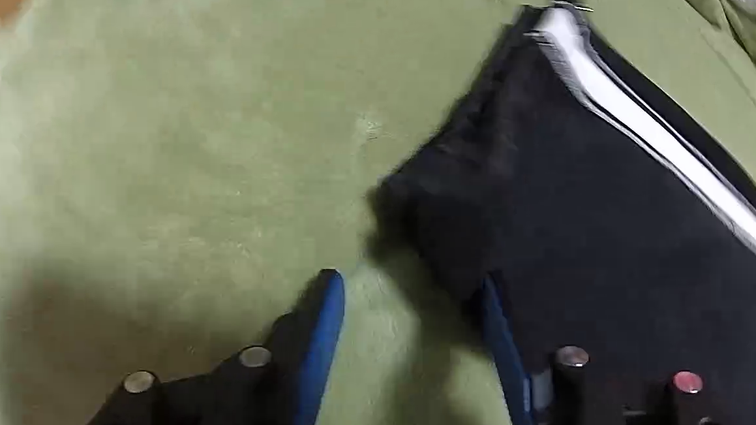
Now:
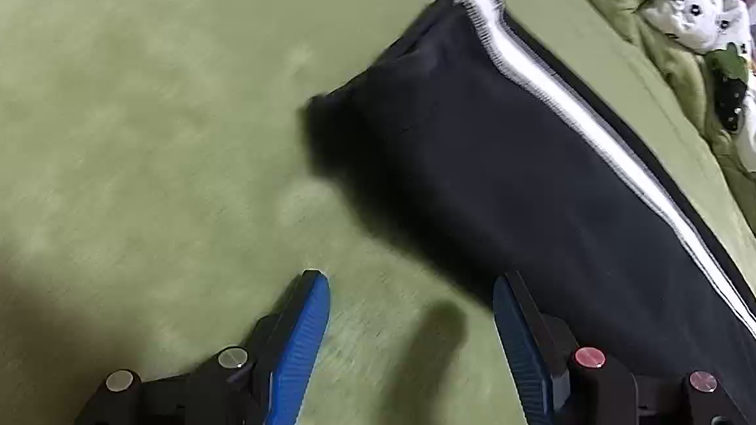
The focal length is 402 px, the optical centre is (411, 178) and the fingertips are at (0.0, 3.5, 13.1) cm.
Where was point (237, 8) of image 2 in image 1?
[300, 80]
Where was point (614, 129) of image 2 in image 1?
[702, 153]
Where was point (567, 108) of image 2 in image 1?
[654, 141]
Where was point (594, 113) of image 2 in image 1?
[682, 140]
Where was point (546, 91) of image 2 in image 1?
[633, 124]
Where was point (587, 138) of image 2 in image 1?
[675, 170]
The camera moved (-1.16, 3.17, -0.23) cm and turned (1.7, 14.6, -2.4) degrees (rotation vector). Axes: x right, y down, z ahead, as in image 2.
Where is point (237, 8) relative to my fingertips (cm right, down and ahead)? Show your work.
In image 1: (300, 80)
Lens distortion: too large to triangulate
Depth ≈ 14.6 cm
Right of the camera ≈ -7.3 cm
Down from the camera ≈ -7.1 cm
Offset = (right, down, depth) - fingertips = (-7.3, -7.1, 14.6) - (0.0, 3.5, 13.1) = (-7.3, -10.6, 1.5) cm
Would closing now pinch that exact spot? no
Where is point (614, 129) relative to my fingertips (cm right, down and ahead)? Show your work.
In image 1: (702, 153)
Lens distortion: too large to triangulate
Depth ≈ 29.0 cm
Right of the camera ≈ 16.1 cm
Down from the camera ≈ -3.9 cm
Offset = (right, down, depth) - fingertips = (16.1, -3.9, 29.0) - (0.0, 3.5, 13.1) = (16.1, -7.4, 15.9) cm
Would closing now pinch that exact spot? no
